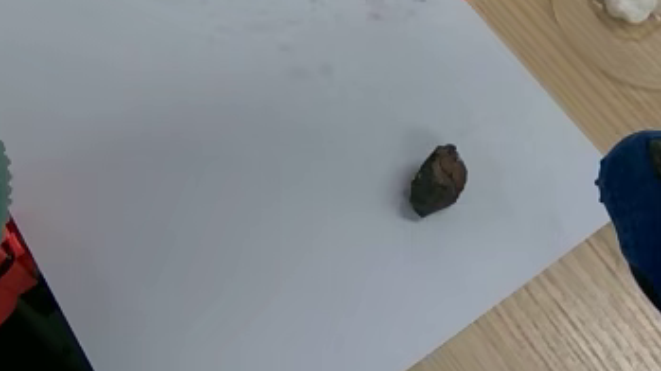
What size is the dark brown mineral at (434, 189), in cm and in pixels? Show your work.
True span ≈ 2.6 cm
Edge pixels: (417, 212), (458, 157)
Span in the image = √((458 − 417)² + (212 − 157)²) = 69 px
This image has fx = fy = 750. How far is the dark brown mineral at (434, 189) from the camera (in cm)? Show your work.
Depth = focal length × true span / span in the image = 750 × 2.6 / 69 = 28.3 cm
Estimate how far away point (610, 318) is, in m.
0.281
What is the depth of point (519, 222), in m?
0.295
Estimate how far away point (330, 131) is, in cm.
30.5
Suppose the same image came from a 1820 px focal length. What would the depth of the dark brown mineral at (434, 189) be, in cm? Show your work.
Depth = focal length × true span / span in the image = 1820 × 2.6 / 69 = 68.6 cm
